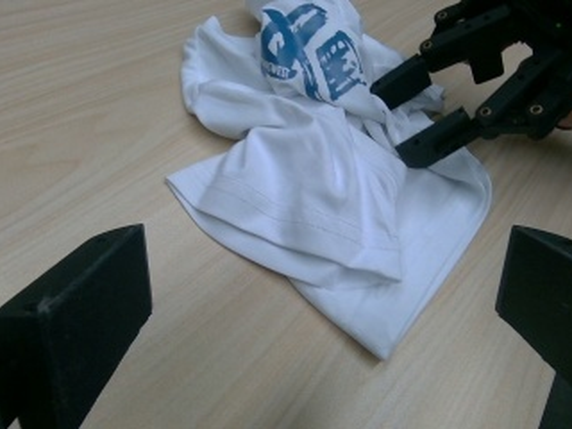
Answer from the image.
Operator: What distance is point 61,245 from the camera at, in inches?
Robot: 6.6
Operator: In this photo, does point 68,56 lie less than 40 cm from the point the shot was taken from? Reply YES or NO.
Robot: YES.
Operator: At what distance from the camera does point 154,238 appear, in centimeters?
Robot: 17.9
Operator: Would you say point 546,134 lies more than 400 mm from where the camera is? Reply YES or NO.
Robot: NO.
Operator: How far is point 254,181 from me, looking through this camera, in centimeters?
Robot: 19.1
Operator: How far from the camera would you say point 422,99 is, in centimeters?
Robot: 26.6
